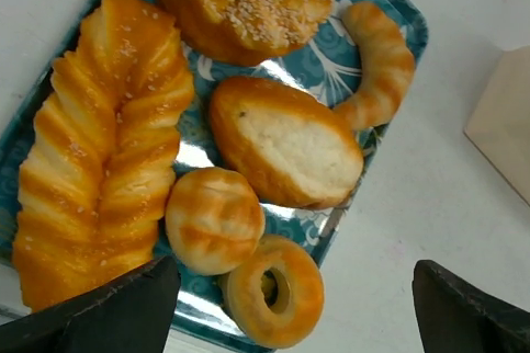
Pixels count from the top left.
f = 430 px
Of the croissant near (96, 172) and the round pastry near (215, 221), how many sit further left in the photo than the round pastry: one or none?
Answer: One
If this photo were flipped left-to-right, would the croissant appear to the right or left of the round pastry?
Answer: Right
